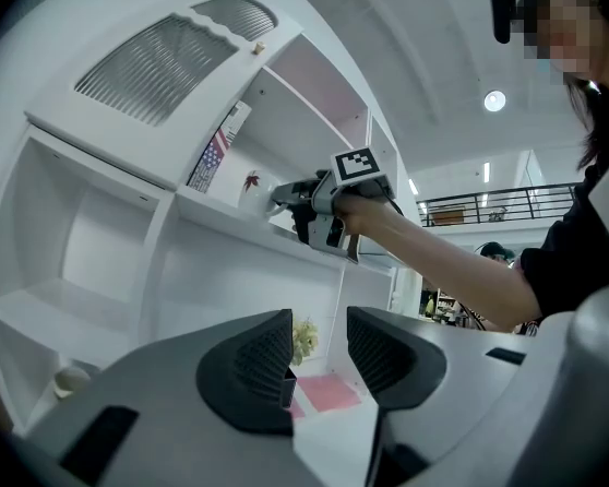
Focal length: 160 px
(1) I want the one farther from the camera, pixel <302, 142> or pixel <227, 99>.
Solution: Pixel <302, 142>
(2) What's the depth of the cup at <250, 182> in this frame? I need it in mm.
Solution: 293mm
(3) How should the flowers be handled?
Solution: Gently, without crushing the petals.
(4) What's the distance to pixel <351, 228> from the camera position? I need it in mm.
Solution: 214mm
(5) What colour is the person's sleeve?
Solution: The sleeve is black.
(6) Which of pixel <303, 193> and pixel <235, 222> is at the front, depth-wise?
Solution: Pixel <303, 193>
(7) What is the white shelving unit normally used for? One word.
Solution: Storage
